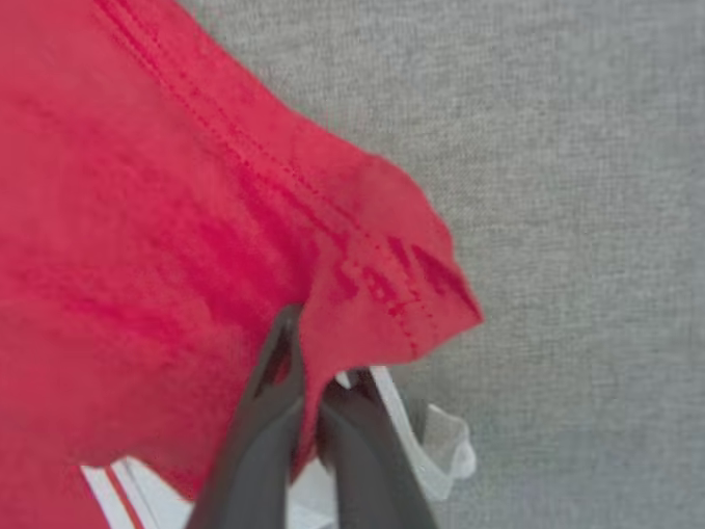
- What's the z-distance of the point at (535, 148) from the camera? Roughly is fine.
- 0.14 m
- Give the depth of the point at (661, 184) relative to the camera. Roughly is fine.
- 0.14 m
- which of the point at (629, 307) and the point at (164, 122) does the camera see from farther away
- The point at (629, 307)
